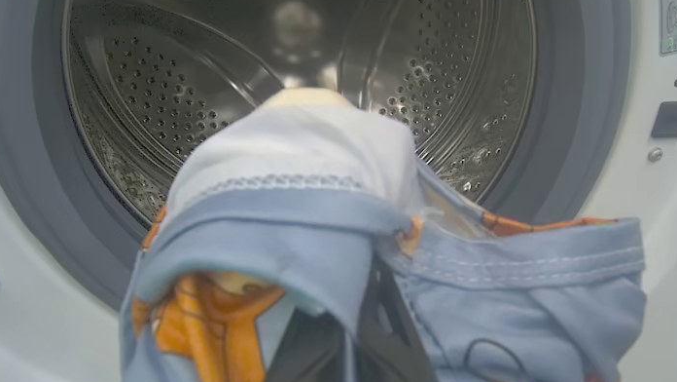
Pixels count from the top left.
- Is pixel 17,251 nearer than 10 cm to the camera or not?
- No.
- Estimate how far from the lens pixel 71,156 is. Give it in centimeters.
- Approximately 24.9 cm.
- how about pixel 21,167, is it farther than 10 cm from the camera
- Yes.
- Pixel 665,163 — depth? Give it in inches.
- Approximately 11.0 in.
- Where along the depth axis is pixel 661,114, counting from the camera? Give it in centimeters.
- Approximately 26.2 cm.
